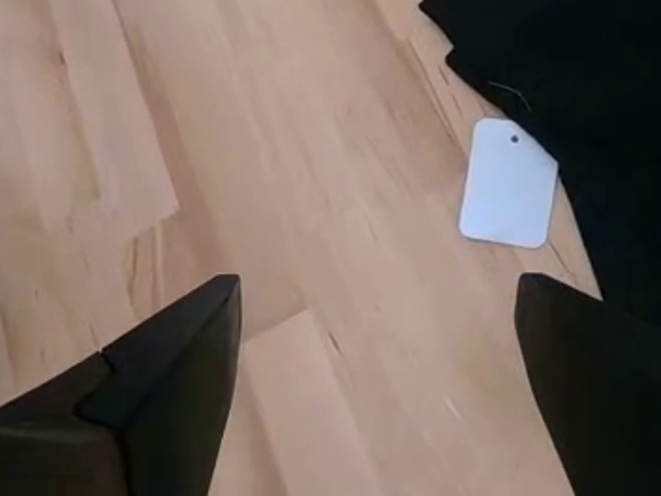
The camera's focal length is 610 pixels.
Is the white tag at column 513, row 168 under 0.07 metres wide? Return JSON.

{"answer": true}

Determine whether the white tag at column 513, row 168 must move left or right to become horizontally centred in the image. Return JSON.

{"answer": "left"}

